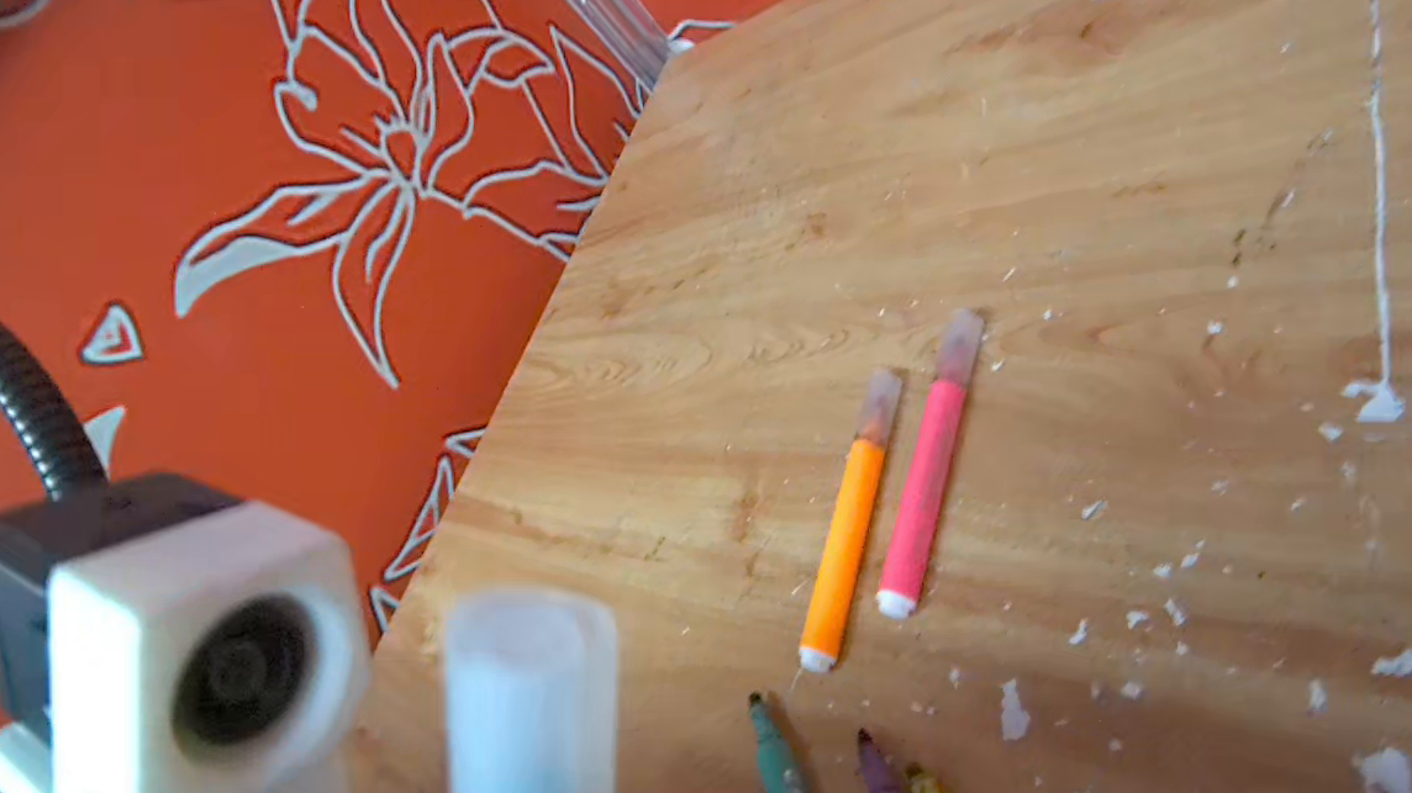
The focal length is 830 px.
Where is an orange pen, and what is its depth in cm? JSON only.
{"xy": [864, 469], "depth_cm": 36.9}
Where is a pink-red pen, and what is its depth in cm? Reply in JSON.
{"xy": [938, 433], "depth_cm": 34.9}
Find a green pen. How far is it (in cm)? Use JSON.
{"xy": [781, 777], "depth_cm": 32.3}
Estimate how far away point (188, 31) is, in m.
0.591
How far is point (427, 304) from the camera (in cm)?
70.9
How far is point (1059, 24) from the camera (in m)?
0.435
